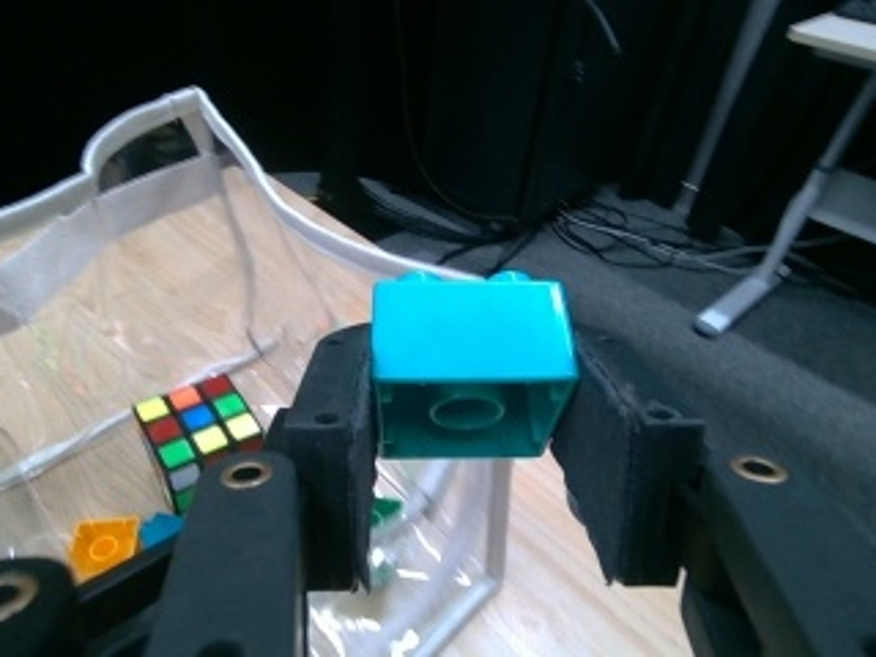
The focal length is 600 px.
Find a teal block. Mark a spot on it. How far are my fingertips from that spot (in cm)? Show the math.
Where the fingertips would meet: at (465, 363), depth ≈ 11.2 cm
Teal block: at (469, 368), depth ≈ 8.3 cm
Forward = object depth - fingertip depth = 8.3 - 11.2 = -2.9 cm
Right of the fingertips ≈ -0.2 cm
Down from the fingertips ≈ -0.1 cm
Straight-line distance = √(forward² + right² + down²) = √((-2.9)² + (-0.2)² + (-0.1)²) = 2.9 cm
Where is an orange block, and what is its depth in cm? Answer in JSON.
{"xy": [105, 543], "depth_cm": 30.8}
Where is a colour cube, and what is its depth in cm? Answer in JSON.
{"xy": [195, 433], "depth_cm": 32.2}
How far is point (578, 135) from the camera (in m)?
1.730
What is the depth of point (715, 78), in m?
1.806
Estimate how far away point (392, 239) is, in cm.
179.2
